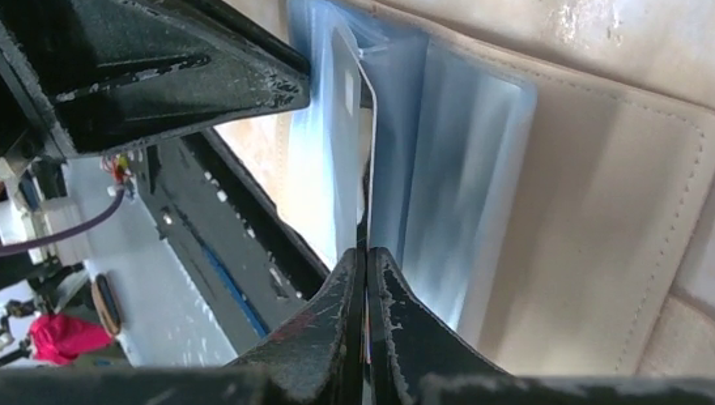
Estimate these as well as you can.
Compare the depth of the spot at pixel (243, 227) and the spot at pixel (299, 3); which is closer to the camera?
The spot at pixel (299, 3).

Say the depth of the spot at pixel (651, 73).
Roughly 107 mm from the viewpoint.

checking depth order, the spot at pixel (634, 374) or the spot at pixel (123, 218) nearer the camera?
The spot at pixel (634, 374) is nearer.

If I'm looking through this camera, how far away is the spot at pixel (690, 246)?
I'd say 111 mm.

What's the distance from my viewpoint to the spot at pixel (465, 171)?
I'd say 147 mm.

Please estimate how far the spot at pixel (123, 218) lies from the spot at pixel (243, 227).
307 mm

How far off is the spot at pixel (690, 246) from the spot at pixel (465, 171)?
Somewhere around 56 mm.

